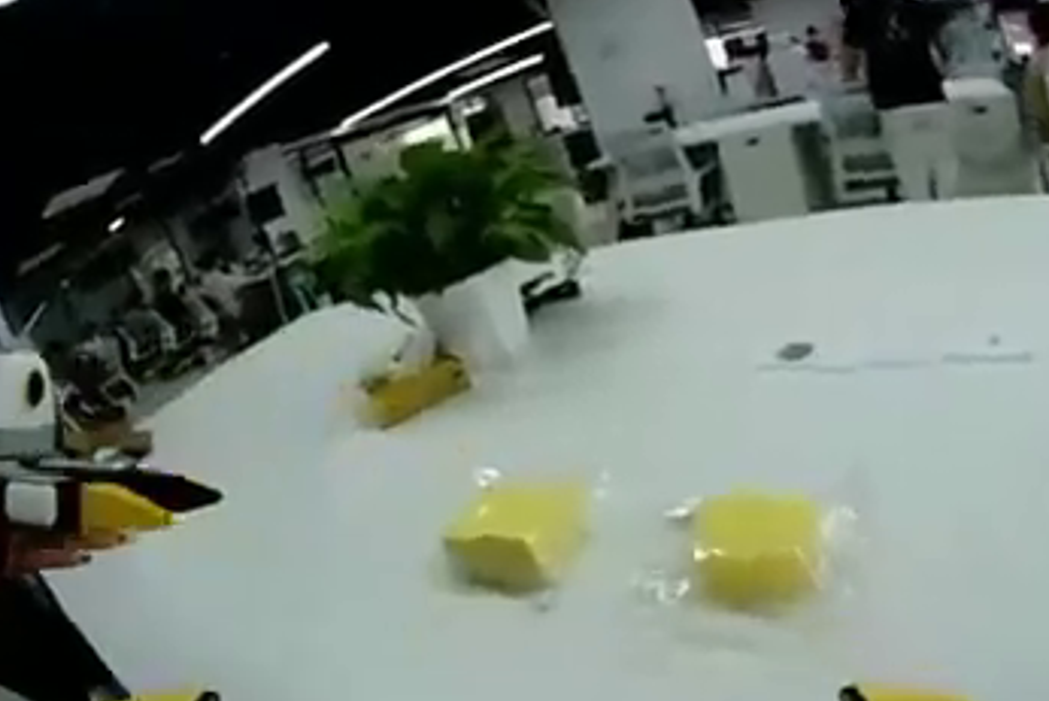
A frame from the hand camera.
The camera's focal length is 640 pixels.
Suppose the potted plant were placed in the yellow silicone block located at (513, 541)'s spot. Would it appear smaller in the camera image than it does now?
no
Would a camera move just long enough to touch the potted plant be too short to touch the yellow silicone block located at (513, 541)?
no
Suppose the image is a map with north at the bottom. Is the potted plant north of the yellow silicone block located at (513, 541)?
no
